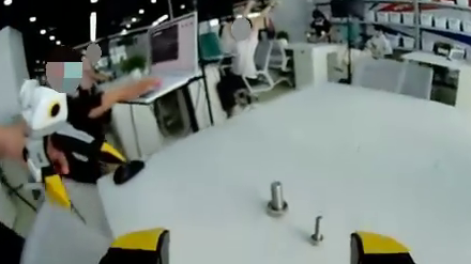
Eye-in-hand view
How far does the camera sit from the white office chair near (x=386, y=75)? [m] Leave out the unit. 0.986
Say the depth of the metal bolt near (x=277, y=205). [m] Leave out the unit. 0.381
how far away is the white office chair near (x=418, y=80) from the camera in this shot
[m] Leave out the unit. 0.855
